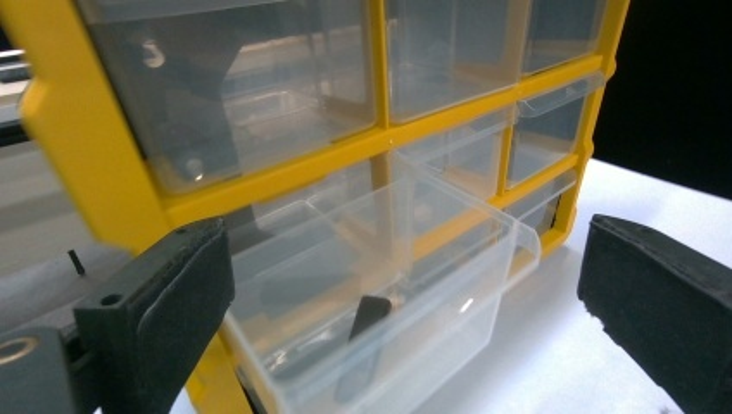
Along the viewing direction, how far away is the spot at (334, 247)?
approximately 194 millimeters

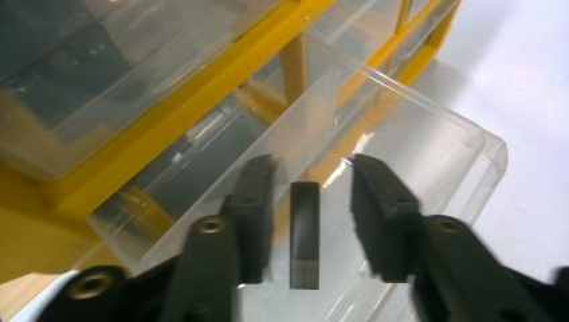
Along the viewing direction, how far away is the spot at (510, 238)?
approximately 276 millimeters

